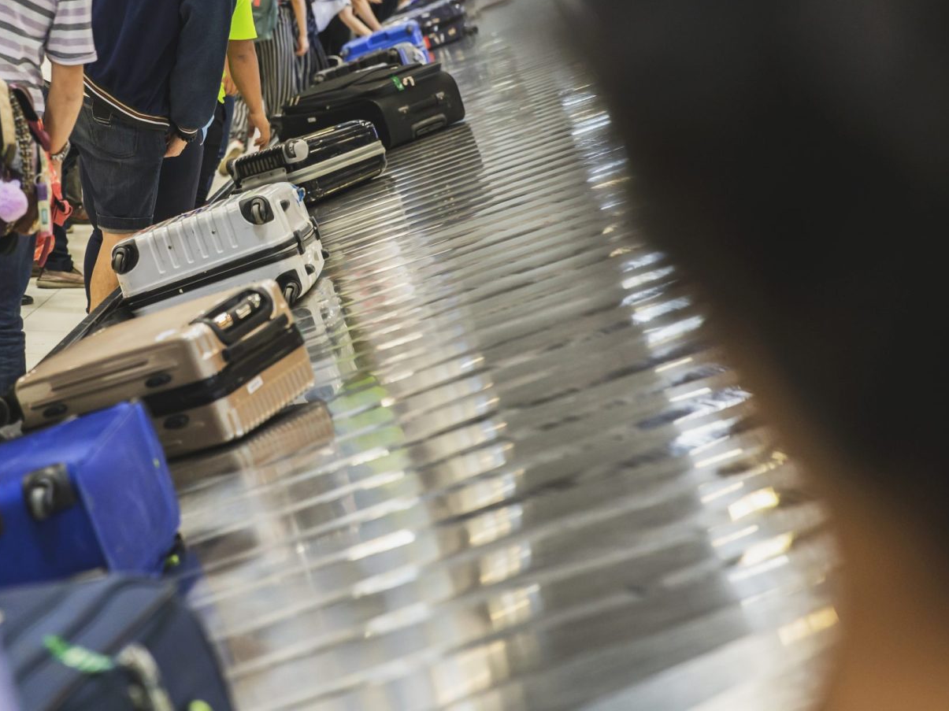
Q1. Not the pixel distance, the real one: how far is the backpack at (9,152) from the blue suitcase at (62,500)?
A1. 1.14 metres

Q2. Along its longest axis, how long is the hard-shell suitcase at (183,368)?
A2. 0.65 metres

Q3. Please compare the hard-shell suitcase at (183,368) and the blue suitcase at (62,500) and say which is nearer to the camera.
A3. the blue suitcase

